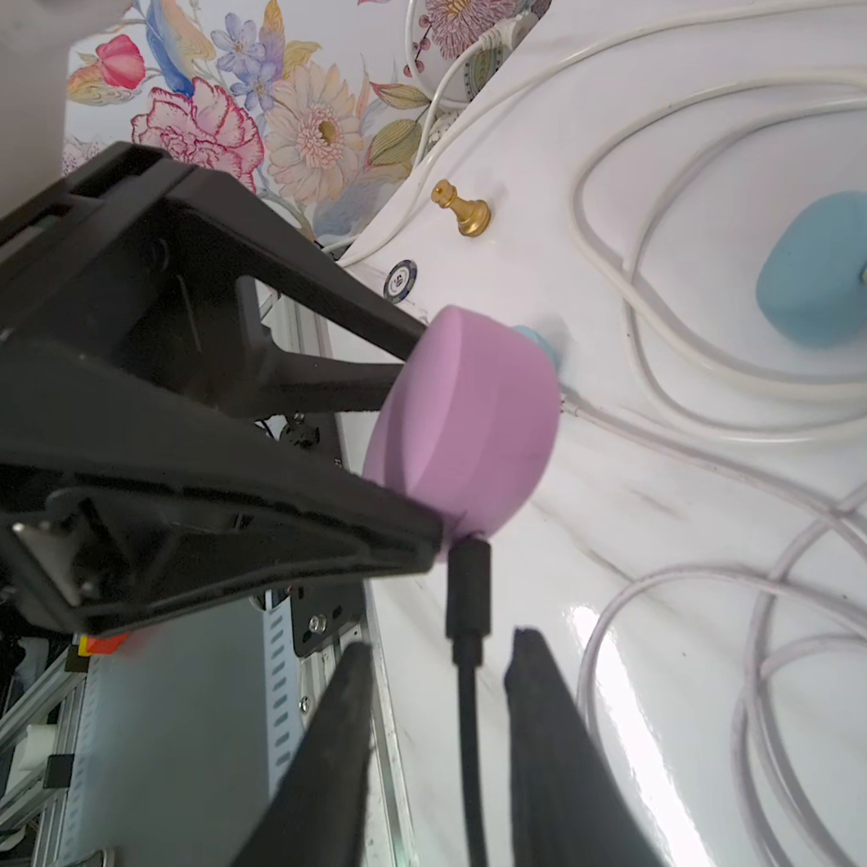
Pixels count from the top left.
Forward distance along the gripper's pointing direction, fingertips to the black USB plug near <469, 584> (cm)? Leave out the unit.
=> 0.7
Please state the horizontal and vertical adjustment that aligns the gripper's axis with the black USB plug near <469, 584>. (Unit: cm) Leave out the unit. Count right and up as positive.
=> [+0.8, +1.4]
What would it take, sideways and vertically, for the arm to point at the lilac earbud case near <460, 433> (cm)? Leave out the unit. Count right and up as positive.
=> [+0.6, +3.8]
